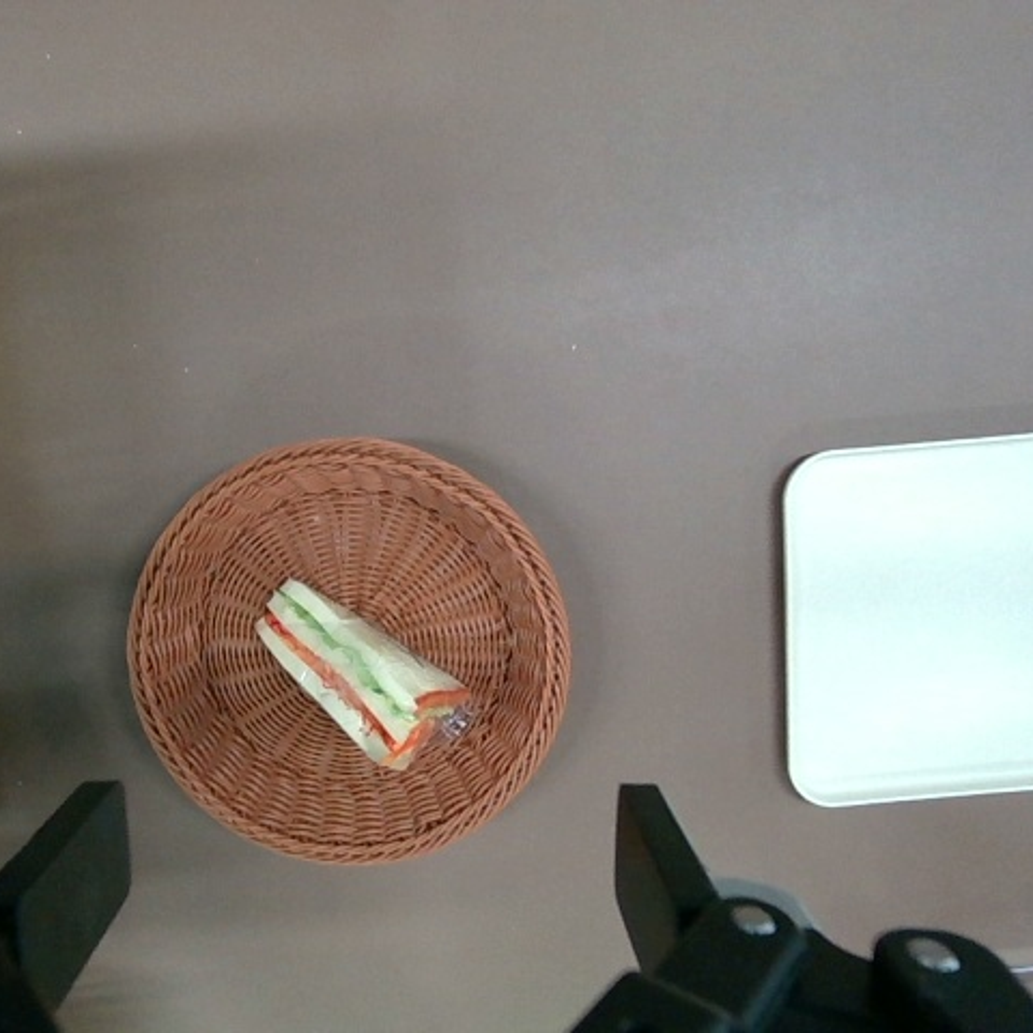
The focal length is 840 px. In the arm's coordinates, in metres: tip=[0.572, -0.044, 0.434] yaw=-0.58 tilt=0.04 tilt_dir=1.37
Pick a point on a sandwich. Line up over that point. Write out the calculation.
Sandwich: at (360, 676)
Spot straight below the gripper: (428, 525)
Offset right in the image ~ -0.041 m
Offset up in the image ~ -0.082 m
Image right, in the arm's axes = (cos(yaw), sin(yaw)) = (cos(-0.58), sin(-0.58)) = (0.836, -0.548)
Image up, in the arm's axes = (-sin(yaw), cos(yaw)) = (0.548, 0.836)
Move = offset right * image right + offset up * image up = -0.041 * (0.836, -0.548) + (-0.082) * (0.548, 0.836) = (-0.079, -0.046) m
Goal = tip + move = (0.572, -0.044) + (-0.079, -0.046) = (0.493, -0.090) m
Length of the move = sqrt((-0.079)**2 + (-0.046)**2) = 0.091 m
Lined up before the move (within 0.02 m)? 0.091 >= 0.02, so no
